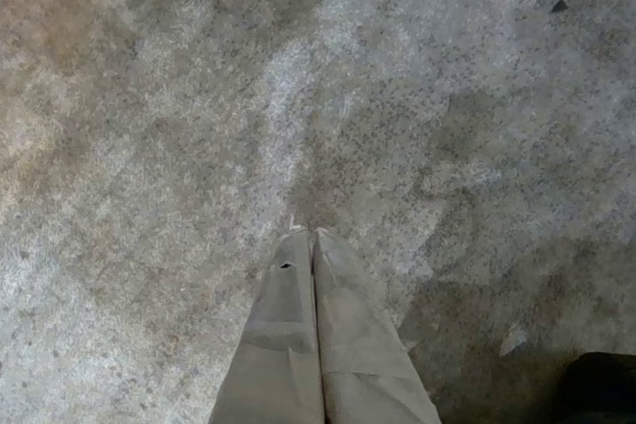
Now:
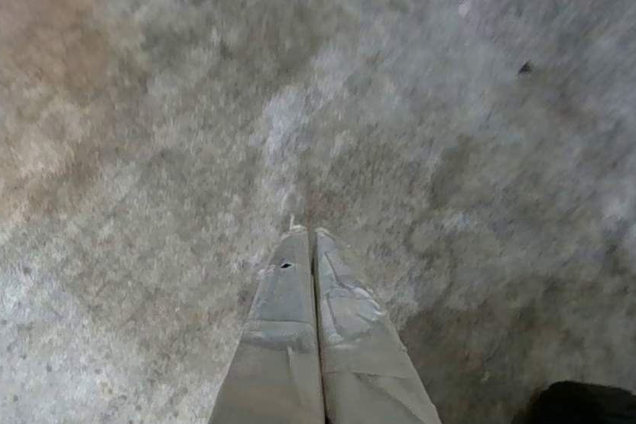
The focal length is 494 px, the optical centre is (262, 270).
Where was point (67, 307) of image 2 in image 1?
[69, 291]
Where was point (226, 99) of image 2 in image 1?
[223, 60]
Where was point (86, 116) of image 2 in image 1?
[73, 86]
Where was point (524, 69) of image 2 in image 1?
[557, 6]
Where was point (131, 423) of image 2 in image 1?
[142, 406]
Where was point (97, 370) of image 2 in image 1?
[104, 354]
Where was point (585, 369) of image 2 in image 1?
[619, 337]
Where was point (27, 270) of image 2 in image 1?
[24, 255]
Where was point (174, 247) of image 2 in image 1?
[176, 224]
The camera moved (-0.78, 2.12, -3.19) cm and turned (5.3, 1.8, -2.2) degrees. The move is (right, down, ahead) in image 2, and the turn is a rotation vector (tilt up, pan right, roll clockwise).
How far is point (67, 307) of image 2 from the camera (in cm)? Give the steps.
Same point in image 1: (69, 291)
Lens distortion: small
Corrected for the turn = (69, 291) rotated by (-5.3, -1.8, 2.2) degrees = (48, 330)
Shift in y = 330 − 307 = 23 px
Pixels from centre = 330 − 270 = 60 px
Depth = (focal length × move down − pixels from centre × move ahead) ÷ shift = (494 × 2.12 − 60 × (-3.19)) ÷ 23 = (1047.28 − (-191.4)) ÷ 23 = 1238.68 ÷ 23 = 53.9 cm
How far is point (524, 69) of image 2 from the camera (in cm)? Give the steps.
Same point in image 1: (557, 6)
Lens distortion: small
Corrected for the turn = (557, 6) rotated by (-5.3, -1.8, 2.2) degrees = (533, 76)
Shift in x = 533 − 524 = 9 px, too small to triangulate
Depth by eye ≈ 51.1 cm
